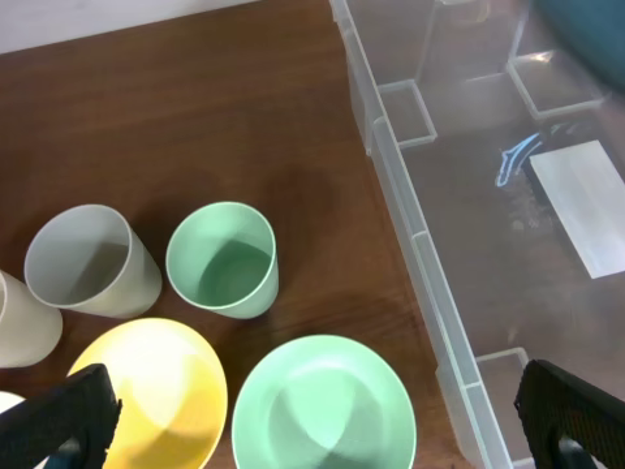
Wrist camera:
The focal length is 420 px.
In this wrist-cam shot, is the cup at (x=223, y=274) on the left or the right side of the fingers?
The cup at (x=223, y=274)? left.
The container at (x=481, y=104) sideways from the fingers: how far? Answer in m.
Best guess: 0.16 m right.
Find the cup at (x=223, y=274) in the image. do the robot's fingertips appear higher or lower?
In the image, the robot's fingertips appear lower than the cup at (x=223, y=274).
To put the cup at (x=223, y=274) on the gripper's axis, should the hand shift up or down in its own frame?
Go down.
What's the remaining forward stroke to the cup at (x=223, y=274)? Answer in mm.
244 mm or so.
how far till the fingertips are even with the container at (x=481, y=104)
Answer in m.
Around 0.37 m forward.
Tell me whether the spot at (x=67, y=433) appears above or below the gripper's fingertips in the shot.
The spot at (x=67, y=433) appears below the gripper's fingertips in the shot.
